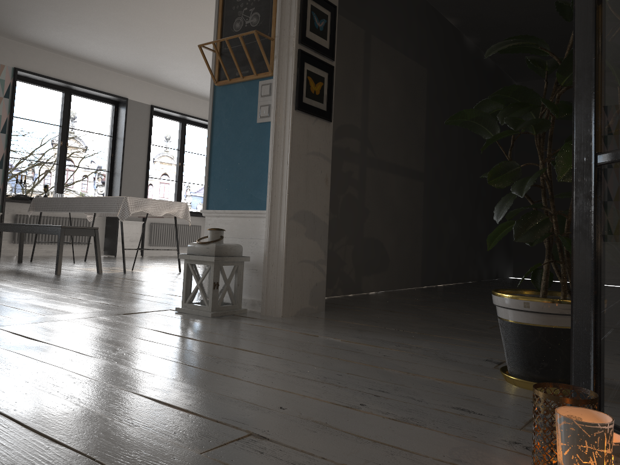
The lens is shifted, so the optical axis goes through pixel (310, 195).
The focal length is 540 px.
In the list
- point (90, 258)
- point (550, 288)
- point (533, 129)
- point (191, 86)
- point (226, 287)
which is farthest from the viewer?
point (191, 86)

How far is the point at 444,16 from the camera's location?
236 inches

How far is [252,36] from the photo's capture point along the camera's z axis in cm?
333

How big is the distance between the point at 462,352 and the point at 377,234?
2.53m

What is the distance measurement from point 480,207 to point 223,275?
15.7 feet

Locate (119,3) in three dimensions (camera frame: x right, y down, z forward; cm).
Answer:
(-216, -218, 607)

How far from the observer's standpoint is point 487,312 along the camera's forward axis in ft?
12.0

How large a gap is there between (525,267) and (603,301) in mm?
7280

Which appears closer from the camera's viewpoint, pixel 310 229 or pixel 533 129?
pixel 533 129

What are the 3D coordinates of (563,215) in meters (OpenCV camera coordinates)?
(0.83, 0.06, 1.76)

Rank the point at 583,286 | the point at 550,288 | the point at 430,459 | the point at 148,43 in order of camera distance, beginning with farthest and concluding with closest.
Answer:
the point at 148,43, the point at 550,288, the point at 583,286, the point at 430,459

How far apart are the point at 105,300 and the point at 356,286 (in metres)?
1.99

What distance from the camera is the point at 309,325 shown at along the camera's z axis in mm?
2751

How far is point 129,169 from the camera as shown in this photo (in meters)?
8.96

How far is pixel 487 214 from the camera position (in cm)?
714

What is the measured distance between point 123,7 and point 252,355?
5366 mm

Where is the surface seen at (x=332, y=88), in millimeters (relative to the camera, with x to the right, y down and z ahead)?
(143, -678, 3369)

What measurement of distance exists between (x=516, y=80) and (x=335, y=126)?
5.12 m

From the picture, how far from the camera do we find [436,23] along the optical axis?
5847 millimetres

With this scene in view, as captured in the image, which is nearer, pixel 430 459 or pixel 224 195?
pixel 430 459

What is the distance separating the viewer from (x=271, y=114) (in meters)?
3.12

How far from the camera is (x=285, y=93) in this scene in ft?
10.2

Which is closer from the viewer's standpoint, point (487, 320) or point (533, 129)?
point (533, 129)
